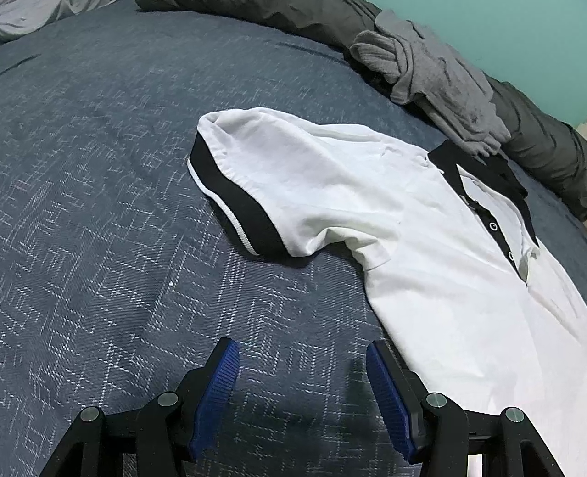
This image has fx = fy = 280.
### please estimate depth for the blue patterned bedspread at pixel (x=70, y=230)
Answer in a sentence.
The depth at the blue patterned bedspread at pixel (x=70, y=230) is 0.119 m.

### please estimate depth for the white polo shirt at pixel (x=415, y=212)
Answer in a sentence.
The depth at the white polo shirt at pixel (x=415, y=212) is 0.220 m.

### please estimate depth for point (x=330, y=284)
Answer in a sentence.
The depth at point (x=330, y=284) is 0.157 m.

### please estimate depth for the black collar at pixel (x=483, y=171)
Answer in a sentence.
The depth at the black collar at pixel (x=483, y=171) is 0.378 m.

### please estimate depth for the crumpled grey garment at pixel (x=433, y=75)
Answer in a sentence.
The depth at the crumpled grey garment at pixel (x=433, y=75) is 0.436 m.

